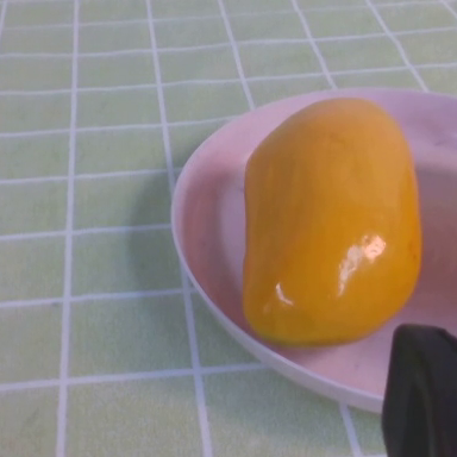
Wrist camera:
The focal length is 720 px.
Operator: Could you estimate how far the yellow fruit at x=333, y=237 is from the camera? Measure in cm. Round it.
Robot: 23 centimeters
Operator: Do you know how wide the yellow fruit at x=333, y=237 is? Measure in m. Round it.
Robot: 0.06 meters
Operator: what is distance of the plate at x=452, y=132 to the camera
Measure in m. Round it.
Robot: 0.35 meters
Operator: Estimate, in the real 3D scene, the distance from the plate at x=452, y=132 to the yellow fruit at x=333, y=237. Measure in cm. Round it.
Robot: 15 centimeters
